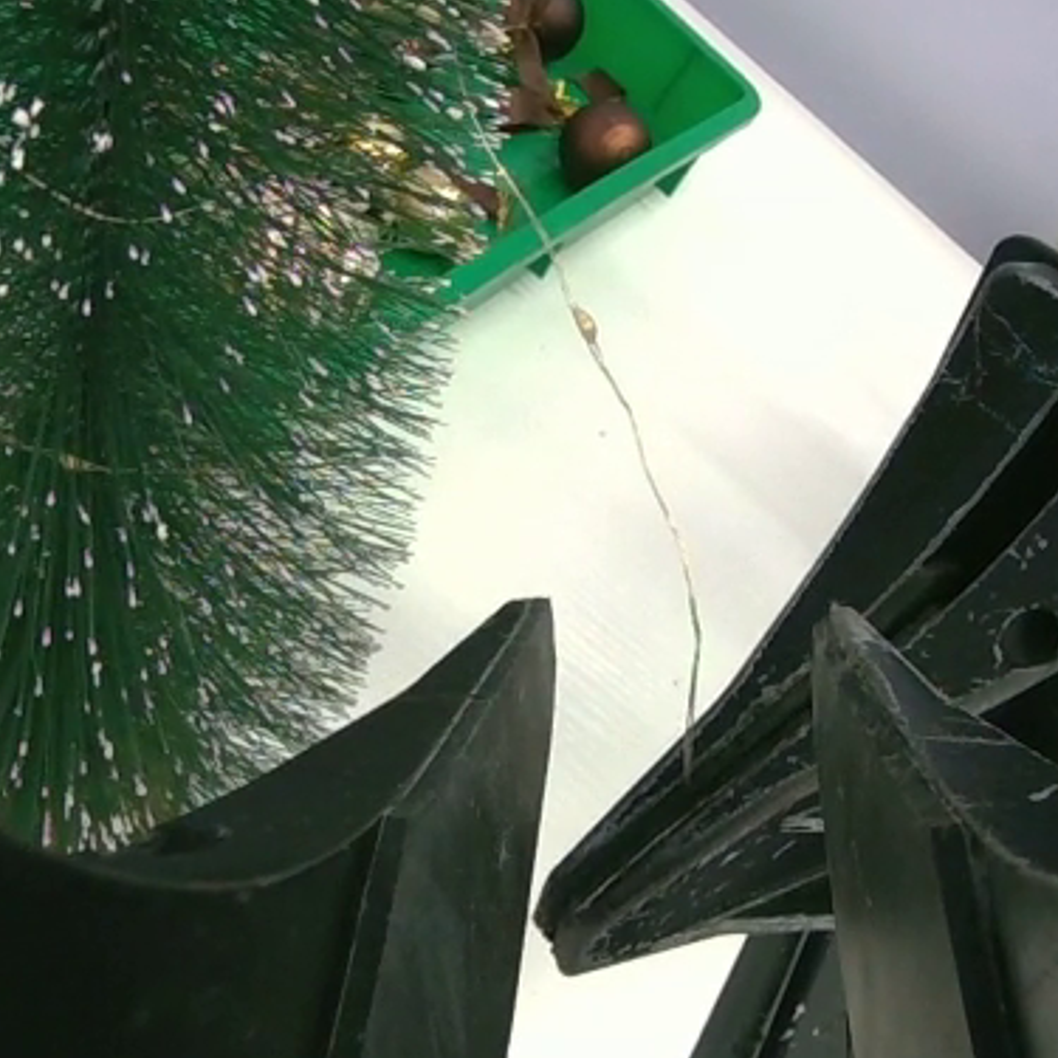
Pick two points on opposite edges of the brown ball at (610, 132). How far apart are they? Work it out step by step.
True size ≈ 4.7 cm
Edge pixels: (558, 161), (640, 116)
Apparent size = √((640 − 558)² + (161 − 116)²) = 94 px
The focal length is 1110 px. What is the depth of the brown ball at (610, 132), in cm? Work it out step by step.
Depth = focal length × true size / apparent size = 1110 × 4.7 / 94 = 55.5 cm
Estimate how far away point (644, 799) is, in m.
0.16
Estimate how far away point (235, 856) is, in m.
0.07
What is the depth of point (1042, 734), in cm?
17.1
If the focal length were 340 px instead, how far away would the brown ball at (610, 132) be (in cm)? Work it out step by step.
Depth = focal length × true size / apparent size = 340 × 4.7 / 94 = 17.0 cm
